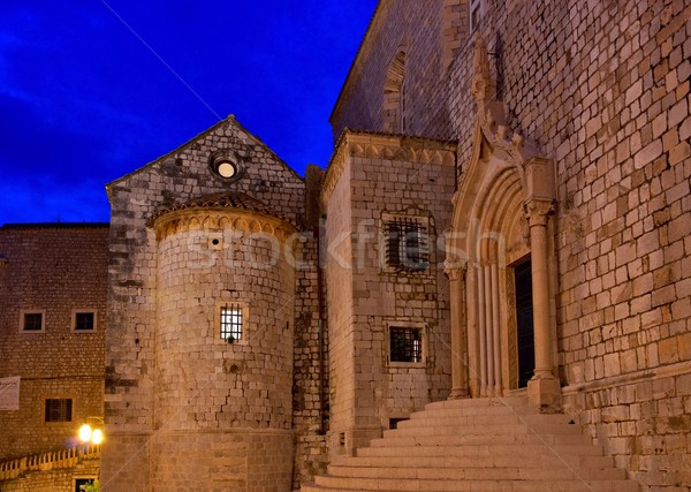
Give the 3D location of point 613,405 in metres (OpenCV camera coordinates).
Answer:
(3.64, 2.16, 10.88)

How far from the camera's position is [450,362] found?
1711 cm

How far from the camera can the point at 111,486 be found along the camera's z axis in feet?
63.6

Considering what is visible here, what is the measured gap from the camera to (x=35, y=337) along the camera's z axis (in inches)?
1149

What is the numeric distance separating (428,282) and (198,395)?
605cm

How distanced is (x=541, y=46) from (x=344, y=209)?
604cm

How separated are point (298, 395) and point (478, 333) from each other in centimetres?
618

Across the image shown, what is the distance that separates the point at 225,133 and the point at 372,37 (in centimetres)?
707

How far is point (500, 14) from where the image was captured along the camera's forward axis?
15.7 metres

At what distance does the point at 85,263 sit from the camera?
29625 millimetres

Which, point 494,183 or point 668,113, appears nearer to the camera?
point 668,113

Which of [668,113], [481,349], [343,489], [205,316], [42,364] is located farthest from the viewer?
[42,364]

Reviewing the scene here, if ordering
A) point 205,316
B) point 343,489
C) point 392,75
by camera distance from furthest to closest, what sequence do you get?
point 392,75 → point 205,316 → point 343,489

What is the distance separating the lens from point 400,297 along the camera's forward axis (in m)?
17.2

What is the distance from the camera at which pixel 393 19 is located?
23.7 metres

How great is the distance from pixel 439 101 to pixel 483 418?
28.6 feet

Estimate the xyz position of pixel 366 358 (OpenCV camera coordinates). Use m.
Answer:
(0.45, 2.37, 16.75)

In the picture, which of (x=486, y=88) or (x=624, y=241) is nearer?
(x=624, y=241)

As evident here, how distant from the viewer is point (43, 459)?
26266mm

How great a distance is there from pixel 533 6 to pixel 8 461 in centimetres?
2248

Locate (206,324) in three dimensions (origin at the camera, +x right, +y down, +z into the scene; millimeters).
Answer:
(-3327, 1878, 19156)

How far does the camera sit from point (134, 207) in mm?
21047

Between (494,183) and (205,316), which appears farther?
(205,316)
